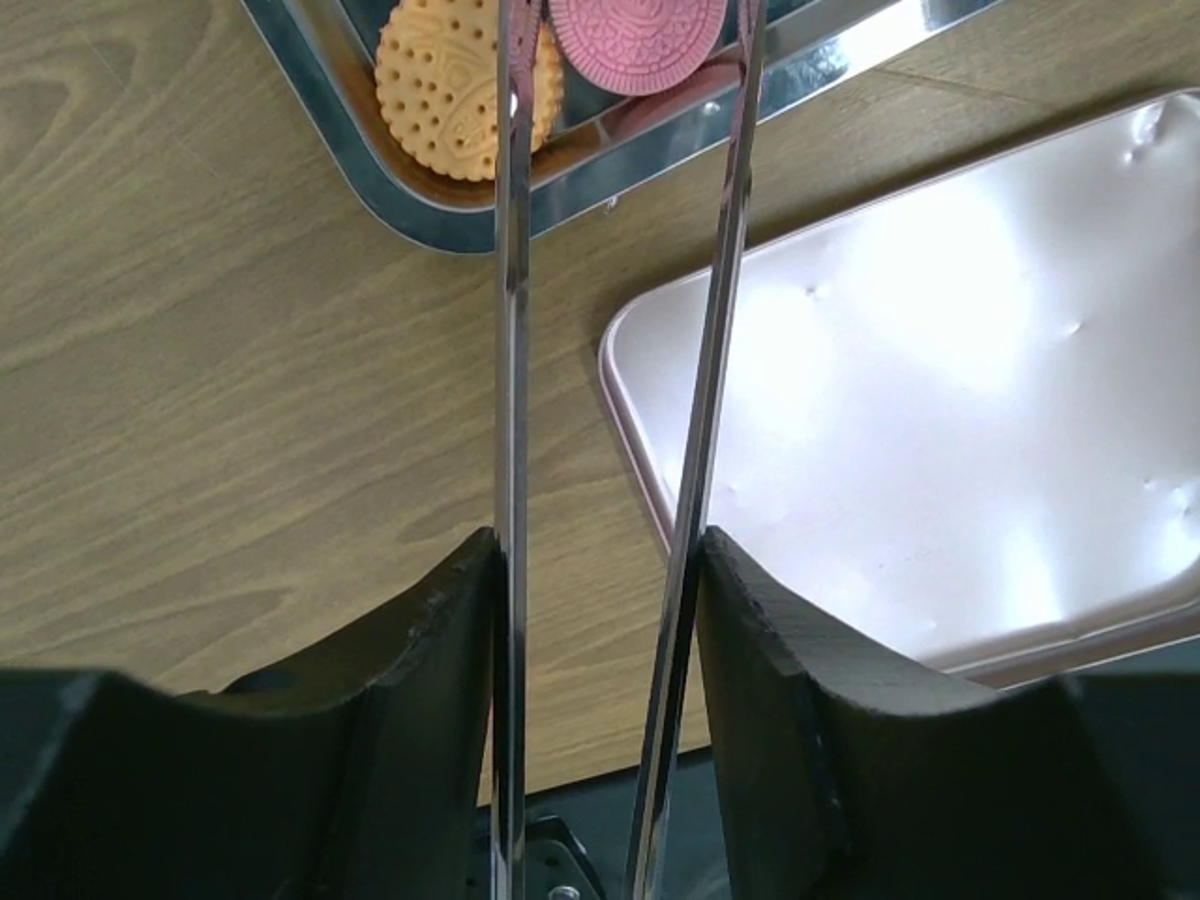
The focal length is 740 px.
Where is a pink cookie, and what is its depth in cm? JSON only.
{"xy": [636, 42], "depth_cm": 18.6}
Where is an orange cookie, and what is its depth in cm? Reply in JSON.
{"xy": [460, 92], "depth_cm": 18.8}
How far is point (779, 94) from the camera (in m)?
0.19
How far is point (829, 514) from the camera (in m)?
0.25
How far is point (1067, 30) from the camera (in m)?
0.19
